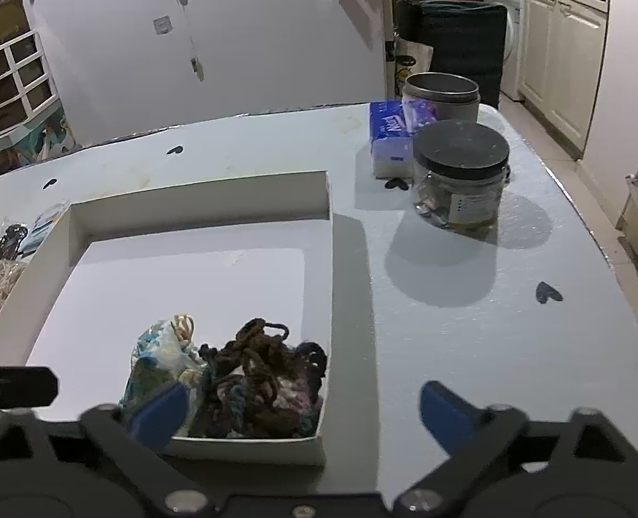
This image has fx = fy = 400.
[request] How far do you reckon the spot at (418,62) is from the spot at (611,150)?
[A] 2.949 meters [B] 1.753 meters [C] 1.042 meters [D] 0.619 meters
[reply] [C] 1.042 meters
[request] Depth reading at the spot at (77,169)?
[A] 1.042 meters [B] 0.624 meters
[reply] [B] 0.624 meters
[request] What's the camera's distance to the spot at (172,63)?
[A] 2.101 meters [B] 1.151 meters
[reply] [B] 1.151 meters
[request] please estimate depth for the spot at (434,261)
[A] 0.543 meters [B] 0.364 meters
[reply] [B] 0.364 meters
